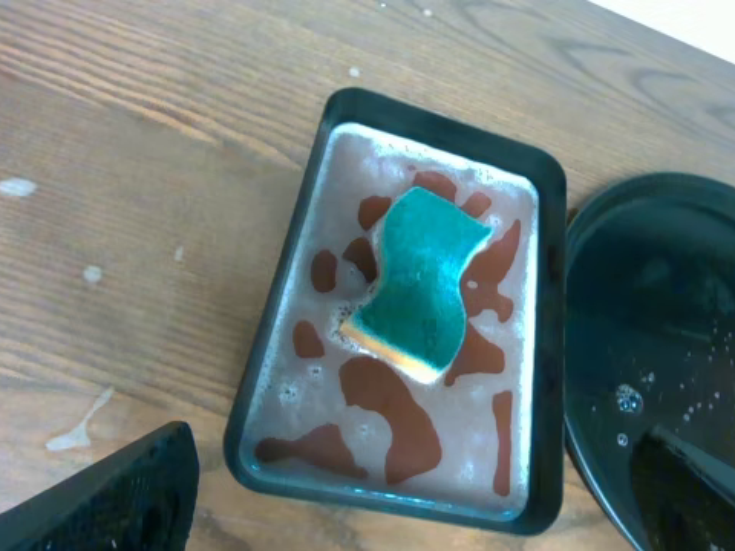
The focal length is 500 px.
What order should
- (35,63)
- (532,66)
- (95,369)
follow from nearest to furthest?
(95,369) → (35,63) → (532,66)

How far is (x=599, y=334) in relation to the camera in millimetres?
353

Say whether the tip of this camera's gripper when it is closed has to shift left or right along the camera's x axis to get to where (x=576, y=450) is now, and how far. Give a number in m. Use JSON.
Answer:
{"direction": "right", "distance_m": 0.127}

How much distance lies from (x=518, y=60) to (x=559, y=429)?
34.9 centimetres

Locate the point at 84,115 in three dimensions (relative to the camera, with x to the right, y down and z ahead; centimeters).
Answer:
(-18.5, -10.6, 34.5)

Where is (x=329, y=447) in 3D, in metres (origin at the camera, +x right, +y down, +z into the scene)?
(-0.020, 0.096, 0.281)

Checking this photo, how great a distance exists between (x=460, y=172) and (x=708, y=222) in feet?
0.813

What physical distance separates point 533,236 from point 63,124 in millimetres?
330

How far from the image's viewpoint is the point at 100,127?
0.344 meters

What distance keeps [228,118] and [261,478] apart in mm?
245

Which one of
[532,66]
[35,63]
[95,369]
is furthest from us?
[532,66]

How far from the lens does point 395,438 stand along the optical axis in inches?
11.43

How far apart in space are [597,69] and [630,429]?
0.360m

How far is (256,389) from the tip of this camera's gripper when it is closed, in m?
0.204

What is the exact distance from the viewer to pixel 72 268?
30.4cm

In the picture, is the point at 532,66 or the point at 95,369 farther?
the point at 532,66

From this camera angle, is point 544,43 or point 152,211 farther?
point 544,43

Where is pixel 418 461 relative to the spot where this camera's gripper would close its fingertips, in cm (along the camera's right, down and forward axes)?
(2.2, 7.5, 19.3)

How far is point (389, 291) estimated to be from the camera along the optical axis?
11.96 inches

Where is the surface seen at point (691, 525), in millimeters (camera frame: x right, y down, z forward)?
(51, 40, 73)

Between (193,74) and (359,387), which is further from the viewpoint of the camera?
(193,74)

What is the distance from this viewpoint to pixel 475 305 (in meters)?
0.338

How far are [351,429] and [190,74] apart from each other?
0.279 meters

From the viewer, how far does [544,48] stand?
48.0 cm

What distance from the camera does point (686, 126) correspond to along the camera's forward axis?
19.01 inches

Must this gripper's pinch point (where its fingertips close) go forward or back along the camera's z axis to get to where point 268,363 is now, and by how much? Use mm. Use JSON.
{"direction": "forward", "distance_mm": 198}

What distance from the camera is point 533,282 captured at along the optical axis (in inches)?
13.91
